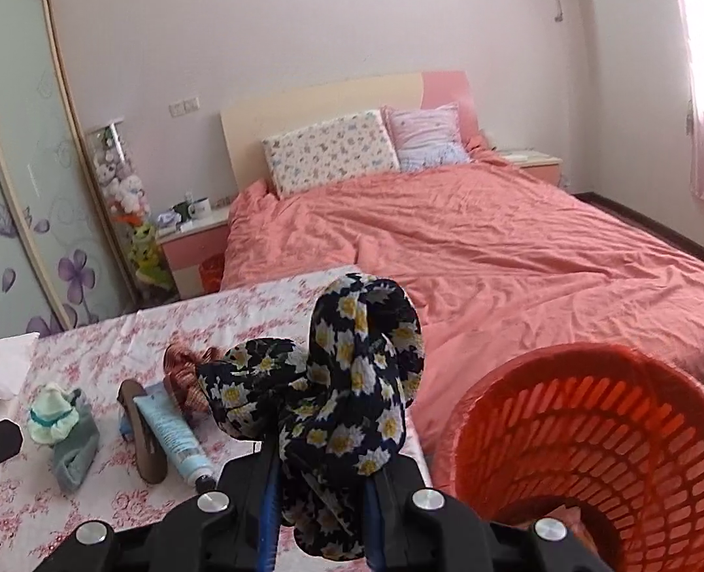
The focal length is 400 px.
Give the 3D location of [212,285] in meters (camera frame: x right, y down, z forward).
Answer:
(-0.677, -0.011, 1.883)

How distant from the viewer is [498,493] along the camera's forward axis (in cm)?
40.0

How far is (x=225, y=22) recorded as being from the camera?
188.2 cm

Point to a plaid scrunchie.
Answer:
[186,370]

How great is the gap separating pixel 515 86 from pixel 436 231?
1.75 m

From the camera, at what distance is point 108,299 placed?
204.1 centimetres

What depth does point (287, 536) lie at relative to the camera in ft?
0.72

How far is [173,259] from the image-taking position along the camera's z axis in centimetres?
203.0

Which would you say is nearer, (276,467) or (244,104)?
(276,467)

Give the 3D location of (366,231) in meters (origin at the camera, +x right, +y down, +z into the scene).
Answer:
(0.053, -0.197, 1.456)

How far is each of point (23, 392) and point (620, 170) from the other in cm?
329.0

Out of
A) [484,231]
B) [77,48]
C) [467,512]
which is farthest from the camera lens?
[77,48]

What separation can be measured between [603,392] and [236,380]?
38.8cm

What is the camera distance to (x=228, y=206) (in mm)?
2232

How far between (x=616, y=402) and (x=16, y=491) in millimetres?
614

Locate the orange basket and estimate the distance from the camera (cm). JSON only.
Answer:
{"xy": [616, 421], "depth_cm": 34.4}

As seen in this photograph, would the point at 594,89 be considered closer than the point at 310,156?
No

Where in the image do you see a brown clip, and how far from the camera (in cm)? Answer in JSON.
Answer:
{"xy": [144, 434], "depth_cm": 28.0}

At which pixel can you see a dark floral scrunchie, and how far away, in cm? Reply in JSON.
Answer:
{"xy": [336, 370], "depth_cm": 9.0}

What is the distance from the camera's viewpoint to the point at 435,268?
1106 millimetres

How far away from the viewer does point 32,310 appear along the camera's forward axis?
4.380 ft
